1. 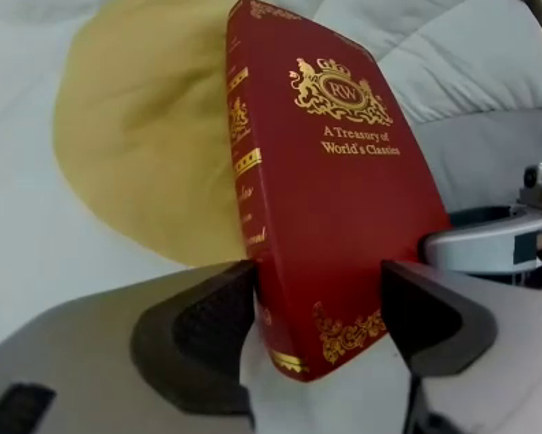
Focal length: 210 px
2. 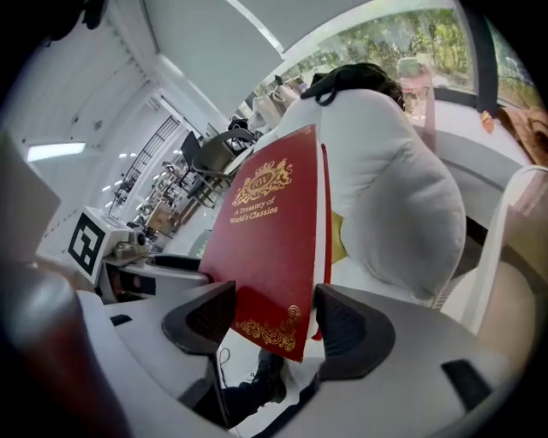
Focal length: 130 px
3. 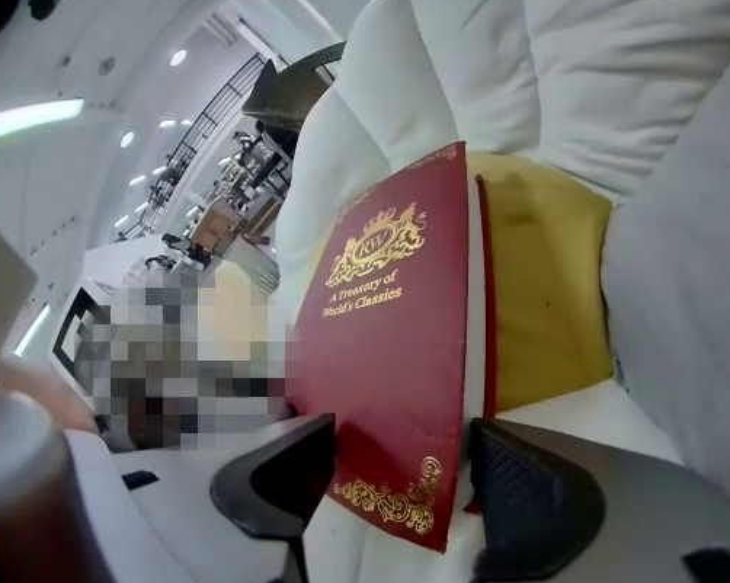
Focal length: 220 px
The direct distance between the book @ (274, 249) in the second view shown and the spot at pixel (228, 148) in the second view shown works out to one hundred twenty-nine centimetres.
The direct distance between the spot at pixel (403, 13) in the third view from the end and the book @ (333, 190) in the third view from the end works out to thirty-three centimetres.
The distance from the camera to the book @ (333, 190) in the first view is ten centimetres.
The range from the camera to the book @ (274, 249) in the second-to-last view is ten centimetres.
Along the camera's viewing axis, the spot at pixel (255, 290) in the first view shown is ten centimetres out.
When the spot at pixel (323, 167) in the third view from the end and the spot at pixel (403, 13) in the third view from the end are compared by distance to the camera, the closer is the spot at pixel (323, 167) in the third view from the end.
